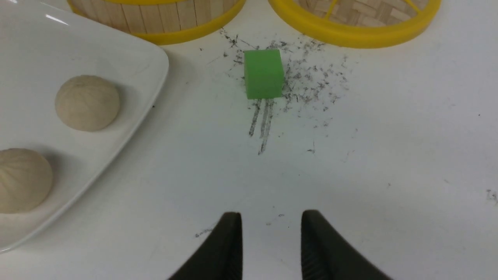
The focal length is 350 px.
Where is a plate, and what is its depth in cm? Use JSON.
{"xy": [59, 47], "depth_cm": 37.3}
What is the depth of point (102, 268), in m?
0.265
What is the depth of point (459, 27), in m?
0.427
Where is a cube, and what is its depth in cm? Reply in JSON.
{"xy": [263, 68], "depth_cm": 33.2}
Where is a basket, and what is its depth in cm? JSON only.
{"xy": [168, 21], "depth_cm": 36.8}
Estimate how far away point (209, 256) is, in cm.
8.6
